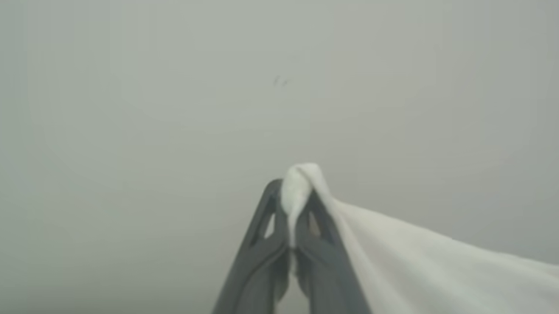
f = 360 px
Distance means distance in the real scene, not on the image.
Measured point to point, point (53, 202) and point (16, 20) are 0.23 m apart.
Measured point to point, point (424, 95) and point (155, 284) are 0.48 m apart.
Measured point to point, point (122, 296) and point (21, 292) are 0.14 m apart.
Seen from the camera, point (155, 284) lies at a depth of 0.56 m.
Point (16, 20) is at a depth of 0.42 m.
